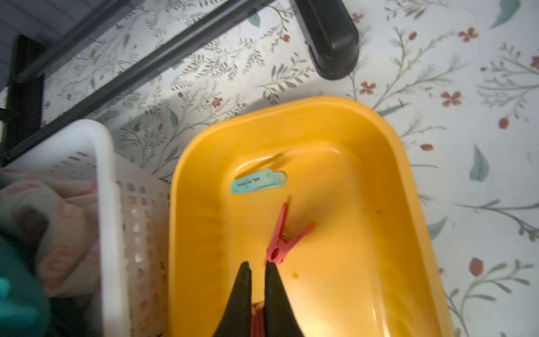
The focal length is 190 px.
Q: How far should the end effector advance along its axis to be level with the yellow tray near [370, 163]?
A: Approximately 6.8 cm
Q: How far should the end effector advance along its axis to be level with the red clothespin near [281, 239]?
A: Approximately 6.9 cm
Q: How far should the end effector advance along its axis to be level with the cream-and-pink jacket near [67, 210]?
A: Approximately 5.8 cm
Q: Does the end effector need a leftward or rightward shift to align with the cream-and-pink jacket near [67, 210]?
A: Left
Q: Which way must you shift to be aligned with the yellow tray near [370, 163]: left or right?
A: Right
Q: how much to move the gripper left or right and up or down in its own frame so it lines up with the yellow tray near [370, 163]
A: Right by 8.3 cm and up by 2.5 cm
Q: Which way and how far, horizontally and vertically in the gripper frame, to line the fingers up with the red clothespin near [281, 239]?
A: Right by 1.8 cm and down by 5.1 cm
